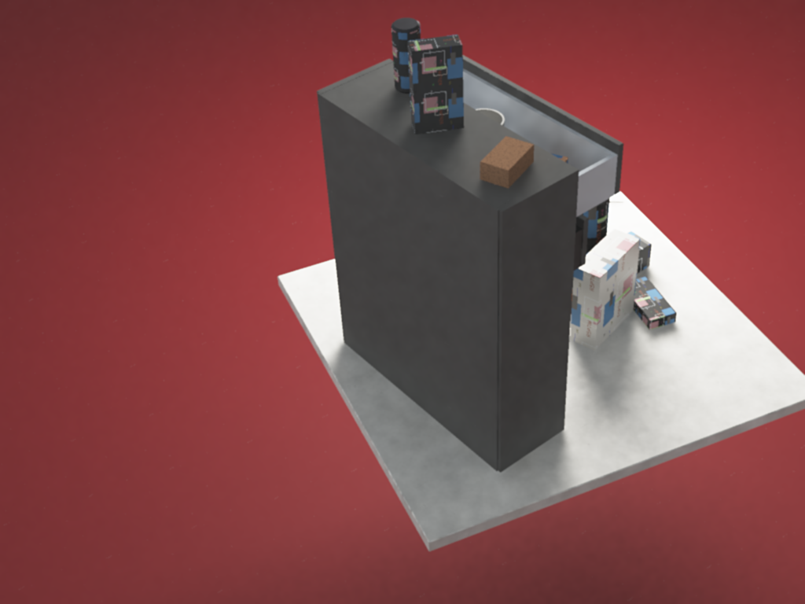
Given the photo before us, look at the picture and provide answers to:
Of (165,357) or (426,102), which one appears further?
(165,357)

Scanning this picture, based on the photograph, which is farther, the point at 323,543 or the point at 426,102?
the point at 323,543

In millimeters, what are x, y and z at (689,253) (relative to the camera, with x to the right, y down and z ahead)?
(952, -161, 4070)

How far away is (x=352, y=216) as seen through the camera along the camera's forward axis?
2438 millimetres

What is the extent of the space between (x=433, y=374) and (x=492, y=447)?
0.625ft

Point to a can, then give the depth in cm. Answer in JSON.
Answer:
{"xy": [400, 50], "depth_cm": 224.9}

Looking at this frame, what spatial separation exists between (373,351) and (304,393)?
3.457ft

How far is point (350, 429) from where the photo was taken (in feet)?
11.601

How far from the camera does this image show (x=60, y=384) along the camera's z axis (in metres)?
3.736

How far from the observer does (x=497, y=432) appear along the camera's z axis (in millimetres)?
2362

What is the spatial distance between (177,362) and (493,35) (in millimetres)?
2255

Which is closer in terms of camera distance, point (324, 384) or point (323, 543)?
point (323, 543)

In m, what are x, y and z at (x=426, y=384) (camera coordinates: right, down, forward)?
(0.049, 0.170, 2.512)

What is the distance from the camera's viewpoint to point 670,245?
9.685 feet

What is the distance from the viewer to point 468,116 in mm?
2238

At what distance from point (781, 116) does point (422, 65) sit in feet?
9.623

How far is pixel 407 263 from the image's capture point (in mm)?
2344

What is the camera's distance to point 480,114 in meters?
2.242
